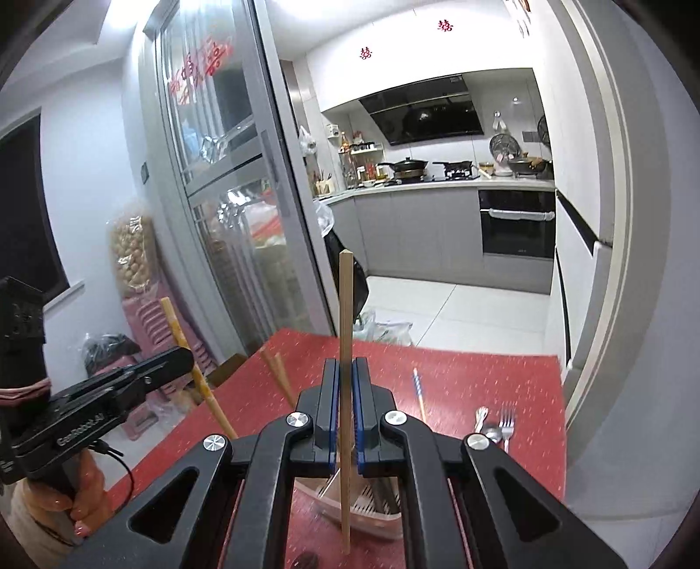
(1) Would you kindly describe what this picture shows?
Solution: A gripper holds a wooden stick upright above a pale basket on a red table, with another gripper held by a hand on the left and a kitchen in the background.
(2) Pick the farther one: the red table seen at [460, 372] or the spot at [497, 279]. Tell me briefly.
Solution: The spot at [497, 279], I'd say.
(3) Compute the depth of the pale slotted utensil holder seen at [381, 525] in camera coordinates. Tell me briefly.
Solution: Maybe 0.217m.
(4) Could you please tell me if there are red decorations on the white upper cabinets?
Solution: Yes, there are.
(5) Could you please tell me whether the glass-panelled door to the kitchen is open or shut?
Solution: It is open.
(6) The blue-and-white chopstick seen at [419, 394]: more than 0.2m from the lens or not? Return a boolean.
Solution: True
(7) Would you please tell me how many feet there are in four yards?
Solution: There are 12 feet in four yards.
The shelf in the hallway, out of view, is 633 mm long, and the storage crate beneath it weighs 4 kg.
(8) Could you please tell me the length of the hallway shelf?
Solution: It is 633 mm.
